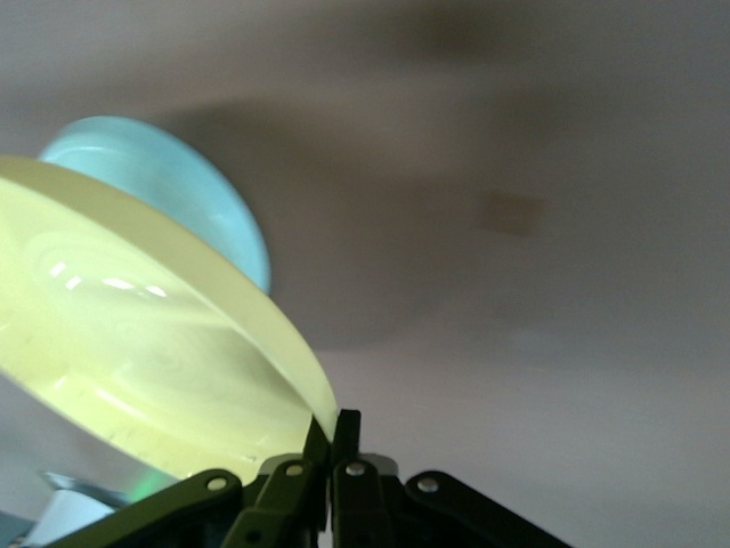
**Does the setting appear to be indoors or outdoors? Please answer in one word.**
Indoors

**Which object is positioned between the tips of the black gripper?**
The yellow dish

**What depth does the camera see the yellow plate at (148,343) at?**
184 millimeters

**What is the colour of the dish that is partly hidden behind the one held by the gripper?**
Light blue

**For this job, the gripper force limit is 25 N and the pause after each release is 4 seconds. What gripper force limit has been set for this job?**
The gripper force limit is 25 N.

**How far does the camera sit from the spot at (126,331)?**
184 millimeters

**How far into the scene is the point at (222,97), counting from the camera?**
242 millimeters

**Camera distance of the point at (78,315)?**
186 millimeters

